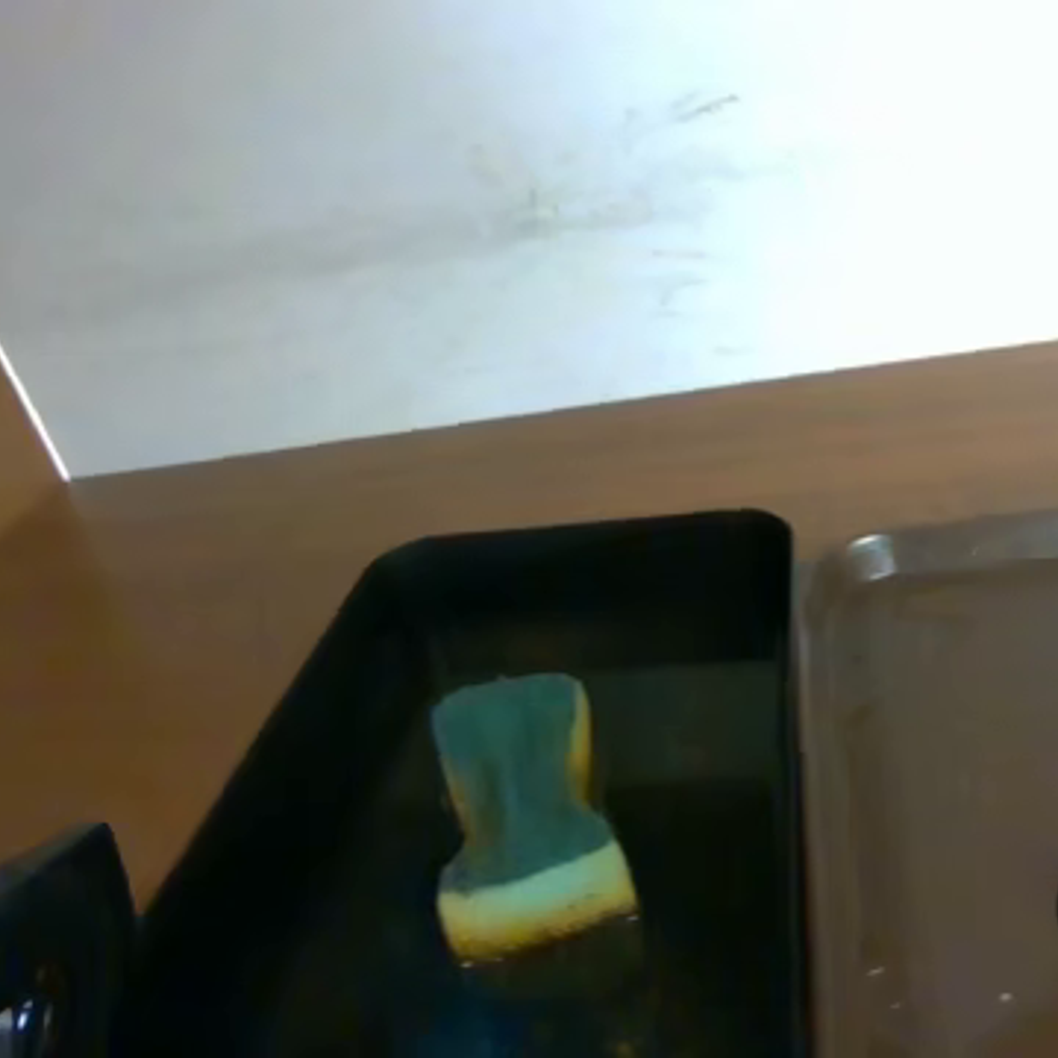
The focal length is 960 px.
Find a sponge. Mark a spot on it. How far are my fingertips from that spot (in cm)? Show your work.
Where the fingertips would meet: at (596, 869), depth ≈ 9.5 cm
Sponge: at (536, 877), depth ≈ 29.0 cm
Forward = object depth − fingertip depth = 29.0 − 9.5 = 19.5 cm
Right of the fingertips ≈ -2.0 cm
Down from the fingertips ≈ 7.2 cm
Straight-line distance = √(forward² + right² + down²) = √(19.5² + (-2.0)² + 7.2²) = 20.9 cm
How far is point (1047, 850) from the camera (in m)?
0.280
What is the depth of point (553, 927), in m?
0.288
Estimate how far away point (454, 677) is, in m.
0.421
